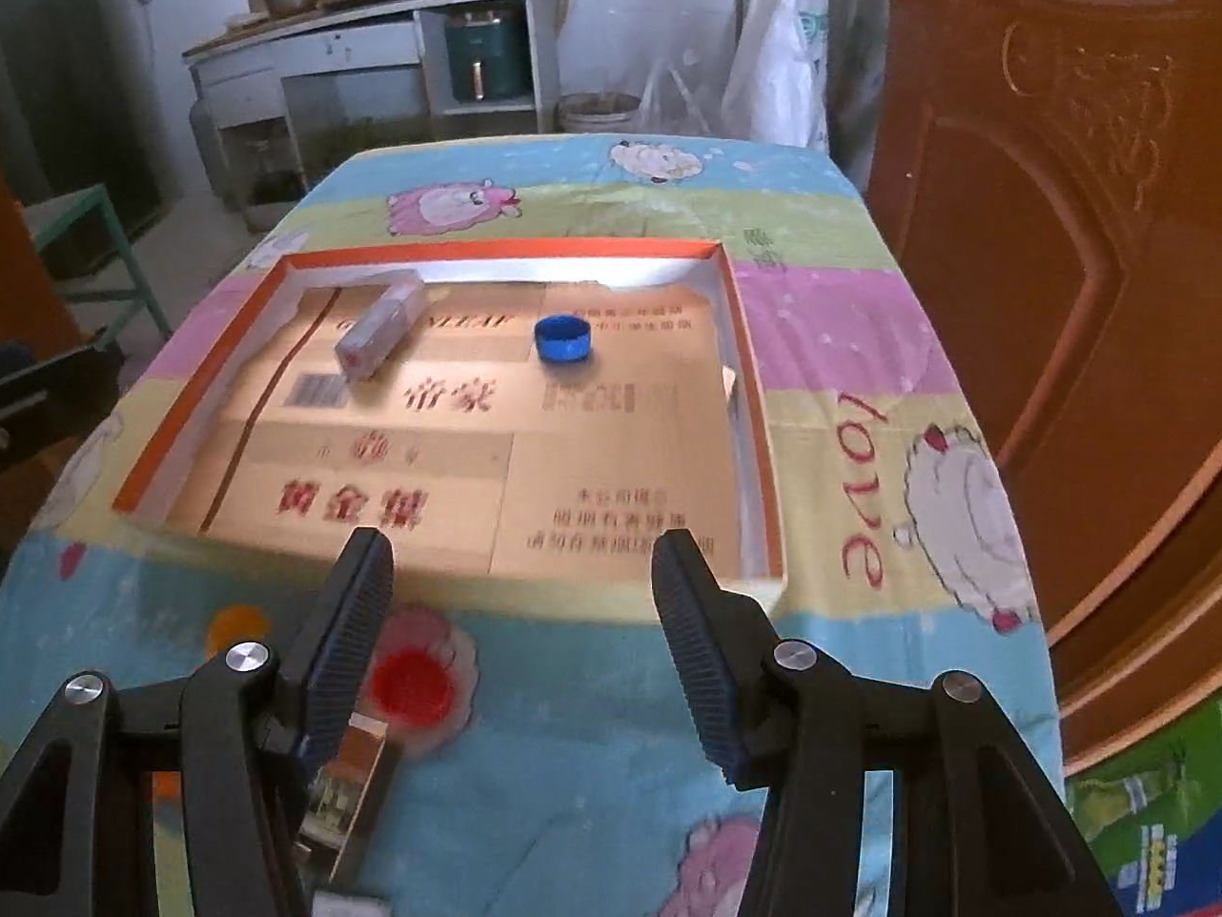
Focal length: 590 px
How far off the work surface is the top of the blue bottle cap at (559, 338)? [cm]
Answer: 2.0
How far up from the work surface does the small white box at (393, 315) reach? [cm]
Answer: 2.7
